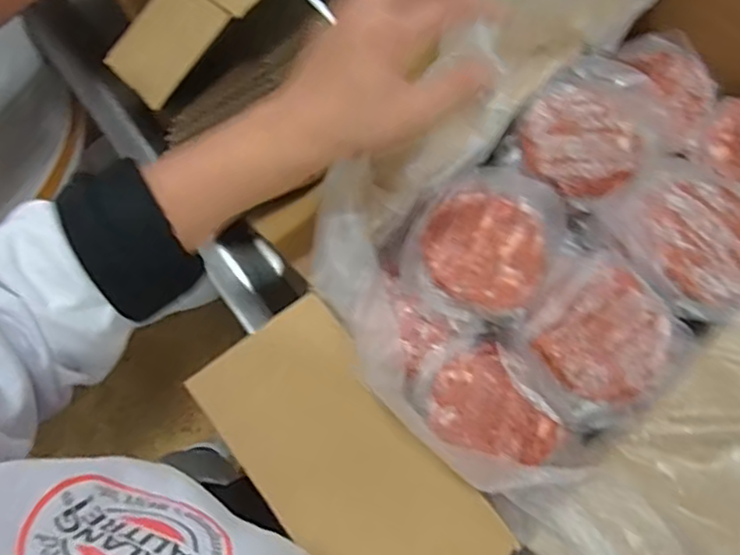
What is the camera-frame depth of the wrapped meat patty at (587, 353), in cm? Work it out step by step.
Edges: (552, 270), (670, 379)
Real span parallel to the image plane: about 11.4 cm
Span in pixels = sqrt((670 - 552)^2 + (379 - 270)^2) = 161 px
Focal length: about 600 px
Distance from the camera = focal length * real span / span in pixels = 600 * 11.4 / 161 = 42.5 cm
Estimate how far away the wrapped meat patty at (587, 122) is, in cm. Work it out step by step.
Edges: (529, 173), (647, 76)
Real span parallel to the image plane: about 12.1 cm
Span in pixels = sqrt((647 - 529)^2 + (173 - 76)^2) = 153 px
Distance from the camera = focal length * real span / span in pixels = 600 * 12.1 / 153 = 47.5 cm
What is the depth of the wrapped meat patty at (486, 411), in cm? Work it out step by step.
Edges: (453, 357), (540, 465)
Real span parallel to the image plane: about 10.1 cm
Span in pixels = sqrt((540 - 453)^2 + (465 - 357)^2) = 139 px
Distance from the camera = focal length * real span / span in pixels = 600 * 10.1 / 139 = 43.6 cm
